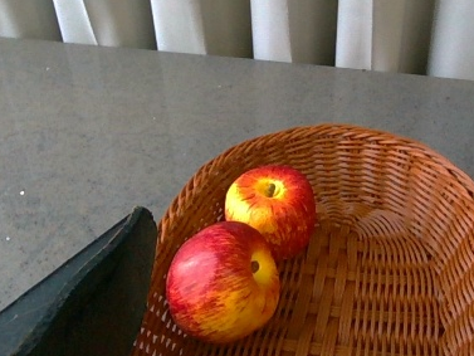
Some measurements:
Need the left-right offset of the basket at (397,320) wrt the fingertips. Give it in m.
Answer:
From here, 0.052 m to the right.
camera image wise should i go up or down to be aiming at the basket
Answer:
Direction: down.
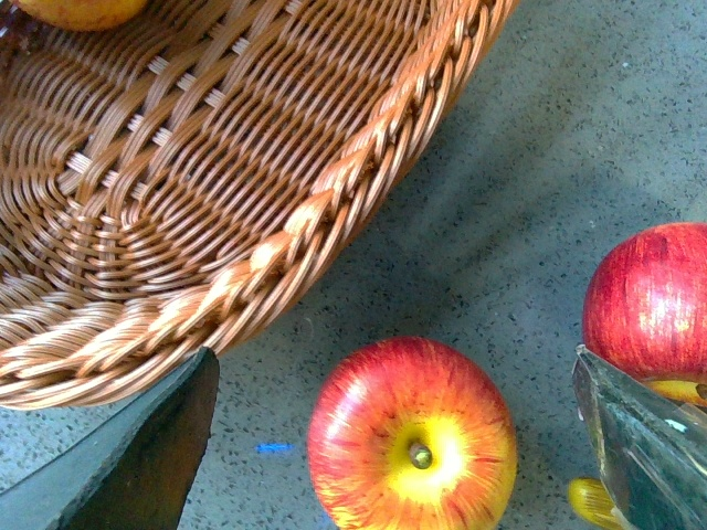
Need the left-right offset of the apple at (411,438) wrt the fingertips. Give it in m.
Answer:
From here, 0.010 m to the right.
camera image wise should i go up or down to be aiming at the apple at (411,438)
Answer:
Direction: down.
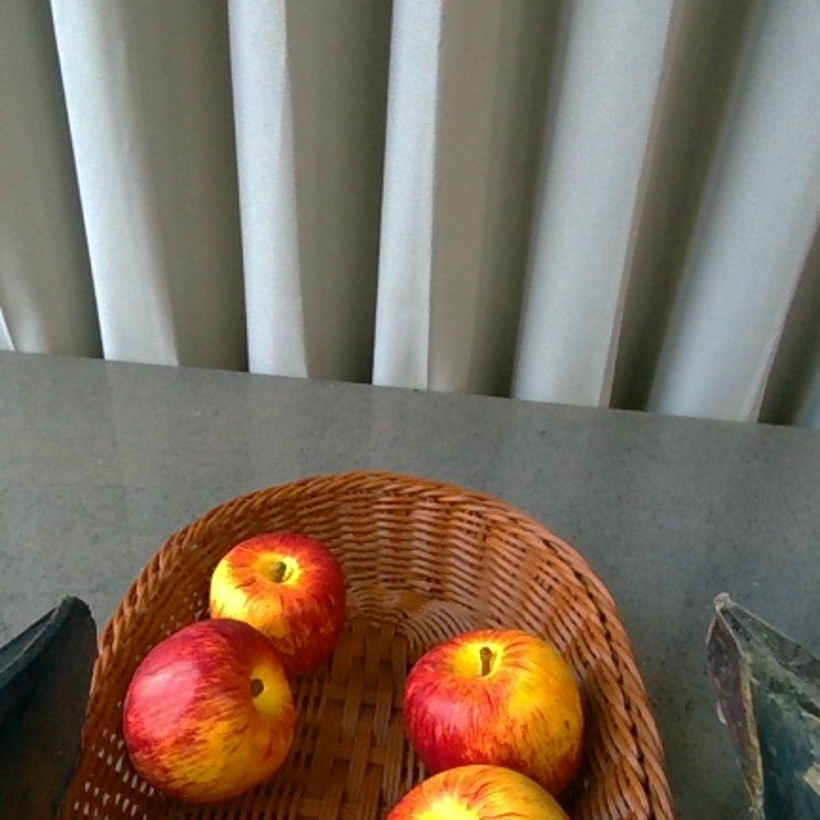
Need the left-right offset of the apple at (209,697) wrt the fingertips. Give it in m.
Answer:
From here, 0.053 m to the left.
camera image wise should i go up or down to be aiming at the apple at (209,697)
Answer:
Direction: down.
